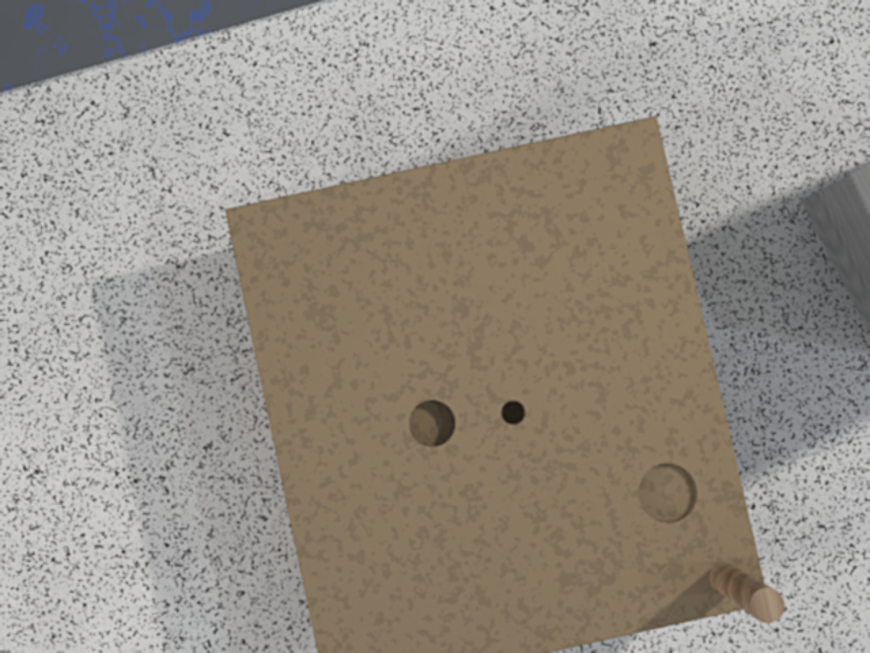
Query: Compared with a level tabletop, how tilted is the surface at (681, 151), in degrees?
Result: 0 deg
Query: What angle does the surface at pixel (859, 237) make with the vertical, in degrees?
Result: 0 deg
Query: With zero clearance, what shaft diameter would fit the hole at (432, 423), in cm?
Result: 1.4 centimeters
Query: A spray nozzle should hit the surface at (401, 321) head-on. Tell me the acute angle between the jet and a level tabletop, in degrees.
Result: 90 deg
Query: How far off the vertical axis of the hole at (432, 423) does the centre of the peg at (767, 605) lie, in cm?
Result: 9.8 centimeters
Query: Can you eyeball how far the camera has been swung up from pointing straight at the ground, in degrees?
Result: 3 deg
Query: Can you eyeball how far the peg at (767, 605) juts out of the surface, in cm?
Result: 4.3 centimeters
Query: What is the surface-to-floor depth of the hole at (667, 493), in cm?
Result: 0.3 centimeters
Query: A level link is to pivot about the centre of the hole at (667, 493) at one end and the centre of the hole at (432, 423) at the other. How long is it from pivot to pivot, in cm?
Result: 7.3 centimeters
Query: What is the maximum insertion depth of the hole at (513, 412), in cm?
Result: 1.1 centimeters
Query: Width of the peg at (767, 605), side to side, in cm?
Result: 0.9 centimeters
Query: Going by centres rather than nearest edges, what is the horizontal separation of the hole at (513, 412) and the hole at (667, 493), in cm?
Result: 5.2 centimeters
